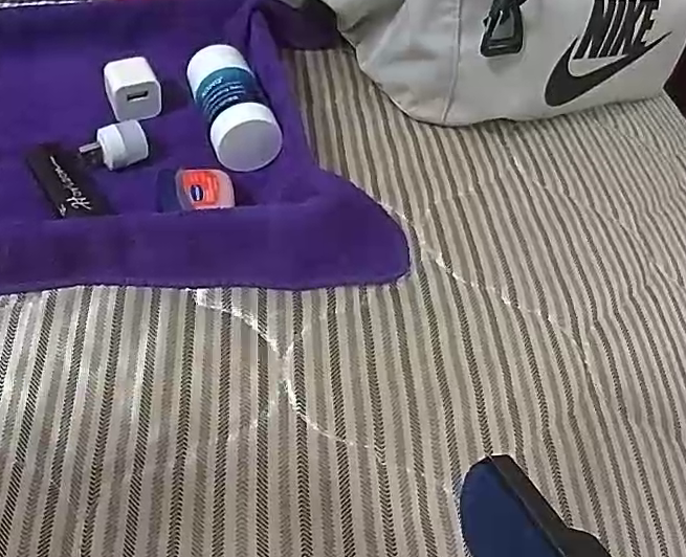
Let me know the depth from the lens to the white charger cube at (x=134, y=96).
33.7 centimeters.
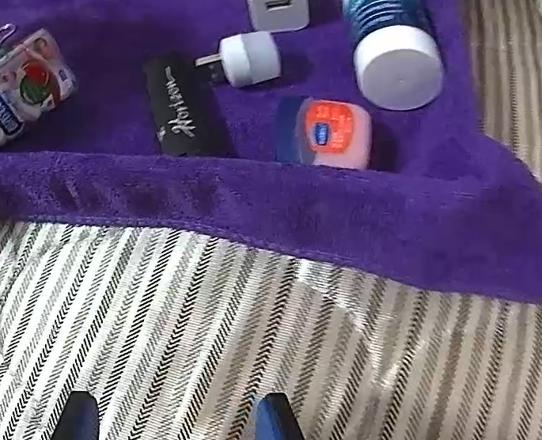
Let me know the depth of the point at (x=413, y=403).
14.7 centimeters.
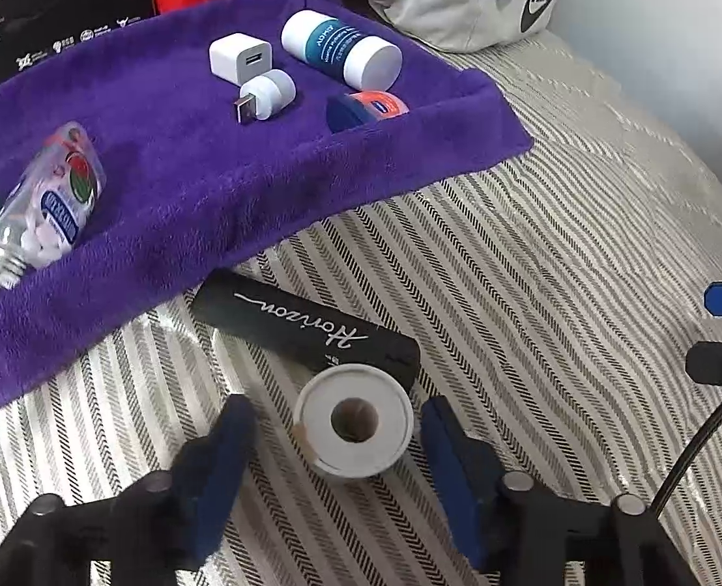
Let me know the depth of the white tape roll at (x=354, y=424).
10.1 centimeters.
